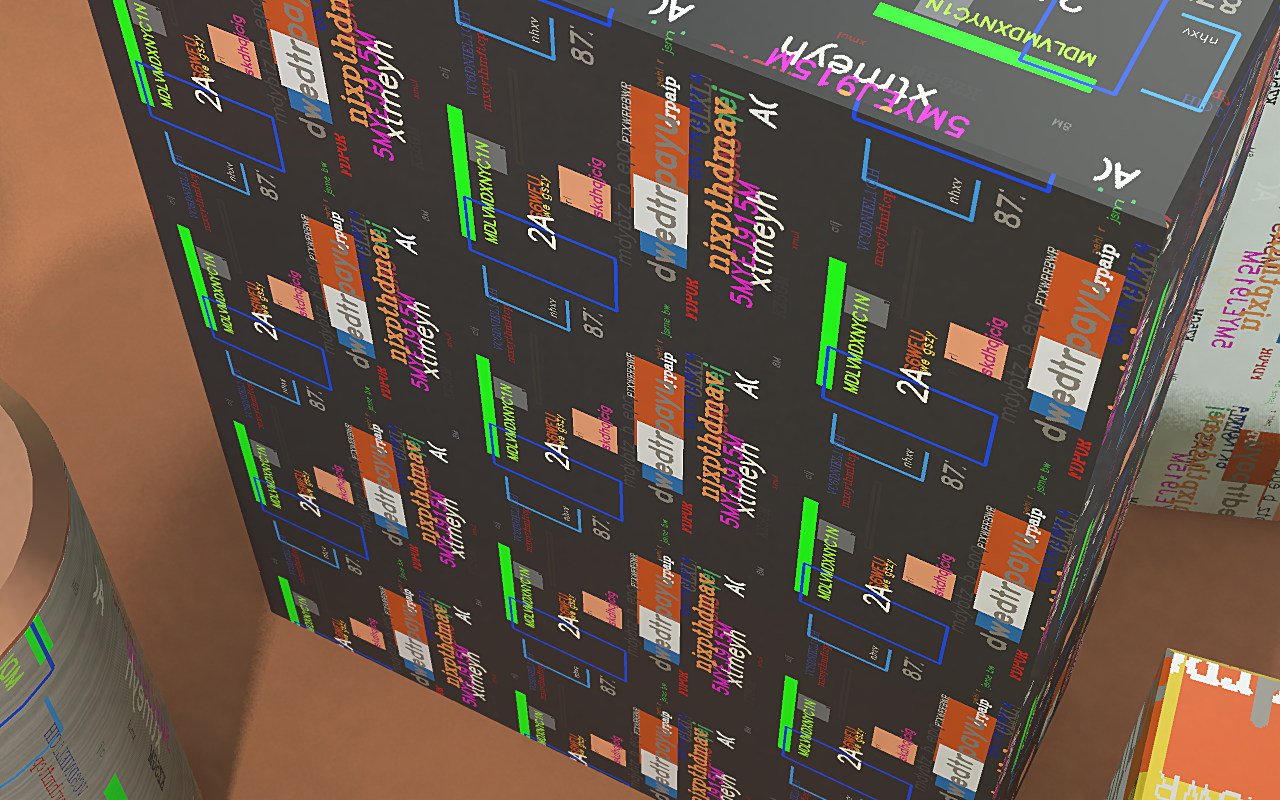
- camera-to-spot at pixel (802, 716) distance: 34 centimeters.
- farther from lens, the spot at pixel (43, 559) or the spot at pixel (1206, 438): The spot at pixel (1206, 438).
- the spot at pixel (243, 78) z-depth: 28 centimeters.
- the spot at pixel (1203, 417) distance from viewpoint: 41 centimeters.
